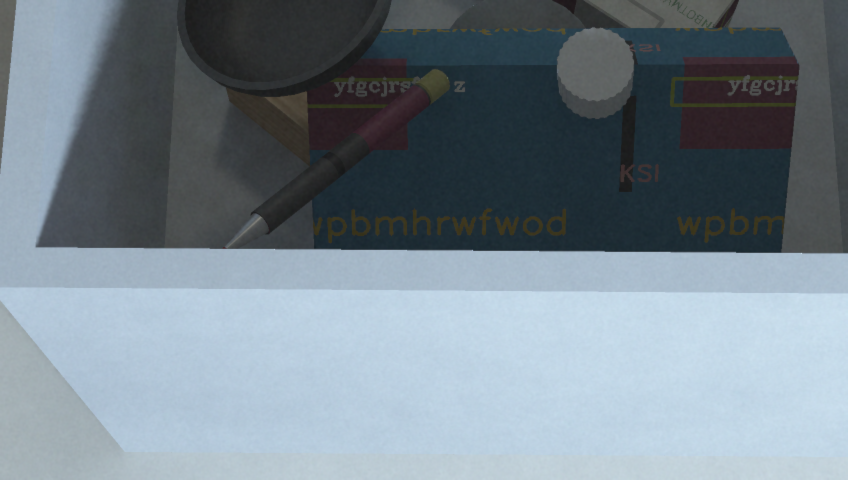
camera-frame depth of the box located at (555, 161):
60.4 centimeters
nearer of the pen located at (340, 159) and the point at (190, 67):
the pen located at (340, 159)
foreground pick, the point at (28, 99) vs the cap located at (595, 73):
the point at (28, 99)
